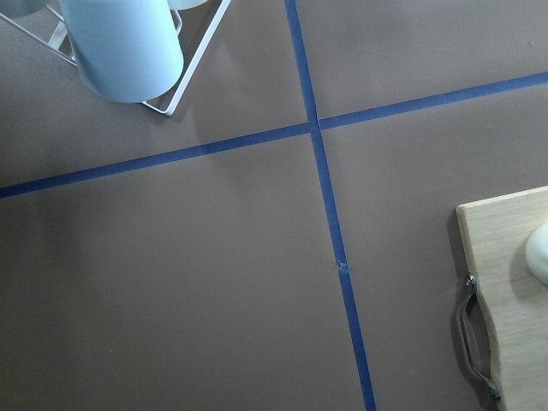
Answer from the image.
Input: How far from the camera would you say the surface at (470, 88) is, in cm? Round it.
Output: ~36 cm
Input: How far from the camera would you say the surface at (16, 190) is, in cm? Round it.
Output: ~39 cm
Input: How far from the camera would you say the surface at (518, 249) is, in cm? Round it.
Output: ~35 cm
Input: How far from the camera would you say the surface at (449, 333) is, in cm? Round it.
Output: ~37 cm
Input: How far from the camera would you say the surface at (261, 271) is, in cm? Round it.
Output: ~38 cm
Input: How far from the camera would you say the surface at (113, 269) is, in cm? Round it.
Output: ~39 cm
